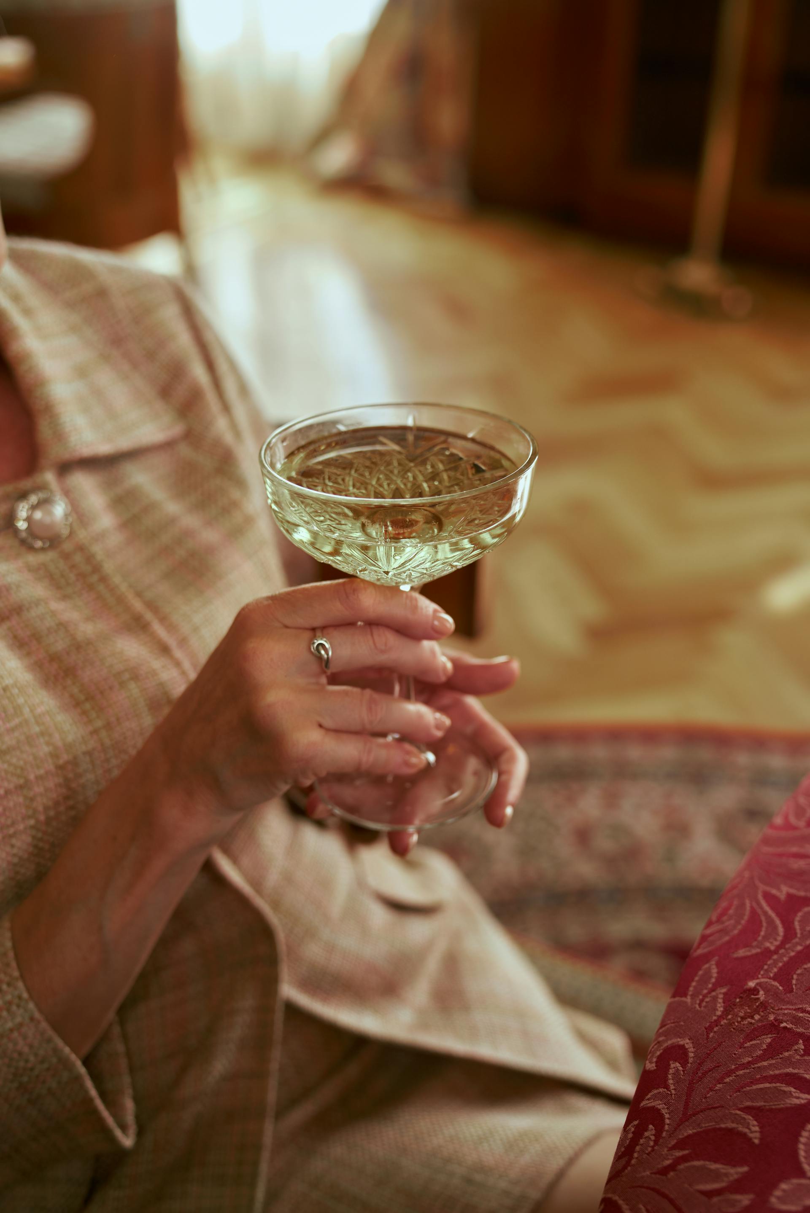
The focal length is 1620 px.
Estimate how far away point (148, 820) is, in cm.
53.2
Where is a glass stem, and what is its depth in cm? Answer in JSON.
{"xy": [412, 695], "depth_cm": 59.9}
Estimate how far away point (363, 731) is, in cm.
51.0
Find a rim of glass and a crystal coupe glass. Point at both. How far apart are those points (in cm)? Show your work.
Rim of glass: pixel (397, 500), depth ≈ 47.8 cm
Crystal coupe glass: pixel (402, 542), depth ≈ 49.2 cm
Difference across the image ≈ 1.2 cm
Depth difference = 49.2 - 47.8 = 1.4 cm
Distance = √(difference across the image² + depth difference²) = √(1.2² + 1.4²) = 1.8 cm
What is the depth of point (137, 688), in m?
0.573
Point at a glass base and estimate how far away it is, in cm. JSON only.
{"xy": [418, 791], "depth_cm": 62.3}
